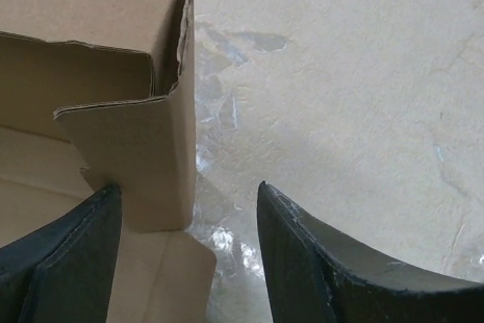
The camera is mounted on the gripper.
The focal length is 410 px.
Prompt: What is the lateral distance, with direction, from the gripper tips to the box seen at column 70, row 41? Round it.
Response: 3 cm to the left

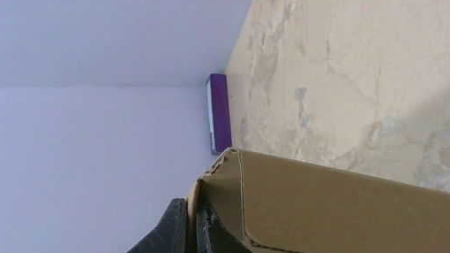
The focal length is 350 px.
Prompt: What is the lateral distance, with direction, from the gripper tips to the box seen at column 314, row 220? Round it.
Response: 5 cm to the right

